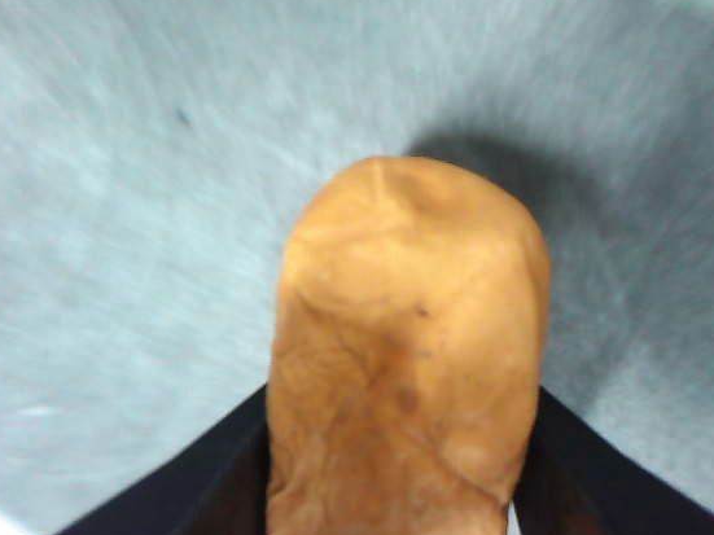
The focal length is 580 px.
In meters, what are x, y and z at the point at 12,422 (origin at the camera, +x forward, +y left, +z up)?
(0.186, 0.104, -0.047)

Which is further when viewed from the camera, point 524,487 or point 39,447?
point 39,447

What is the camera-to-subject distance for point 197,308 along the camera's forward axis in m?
0.162

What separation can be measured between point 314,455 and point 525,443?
0.033 meters

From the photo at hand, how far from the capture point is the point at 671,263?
0.419ft

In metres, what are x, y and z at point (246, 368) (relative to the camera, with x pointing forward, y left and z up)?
(0.161, 0.030, -0.027)

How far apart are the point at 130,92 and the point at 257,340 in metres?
0.074

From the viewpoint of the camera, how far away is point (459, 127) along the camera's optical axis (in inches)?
5.35

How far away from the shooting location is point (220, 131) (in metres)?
0.152

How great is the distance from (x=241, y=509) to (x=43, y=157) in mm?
124

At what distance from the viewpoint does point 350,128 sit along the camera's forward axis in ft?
0.469

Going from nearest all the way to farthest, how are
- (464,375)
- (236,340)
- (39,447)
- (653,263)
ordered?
(464,375) → (653,263) → (236,340) → (39,447)

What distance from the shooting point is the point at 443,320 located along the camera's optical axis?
90mm

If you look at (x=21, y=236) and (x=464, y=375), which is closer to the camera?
(x=464, y=375)

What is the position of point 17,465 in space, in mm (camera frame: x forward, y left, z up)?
(188, 104, -61)

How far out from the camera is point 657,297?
0.130 metres

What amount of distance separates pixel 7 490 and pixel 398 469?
0.515 feet

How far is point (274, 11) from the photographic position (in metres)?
0.144

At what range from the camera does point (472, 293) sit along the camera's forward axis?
3.54 inches

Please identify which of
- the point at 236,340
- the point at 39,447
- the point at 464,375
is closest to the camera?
the point at 464,375

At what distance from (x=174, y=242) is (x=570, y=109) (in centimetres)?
10.7

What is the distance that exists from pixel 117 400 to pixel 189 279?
44mm

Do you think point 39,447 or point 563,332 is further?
point 39,447
